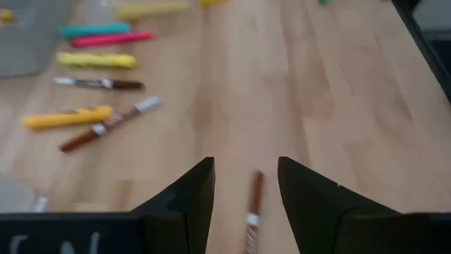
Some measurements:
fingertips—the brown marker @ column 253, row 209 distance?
15.2 centimeters

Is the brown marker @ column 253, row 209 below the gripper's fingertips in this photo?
yes

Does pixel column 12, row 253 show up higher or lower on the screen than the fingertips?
lower

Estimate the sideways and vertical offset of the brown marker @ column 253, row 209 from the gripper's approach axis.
1.7 centimeters right / 10.9 centimeters down

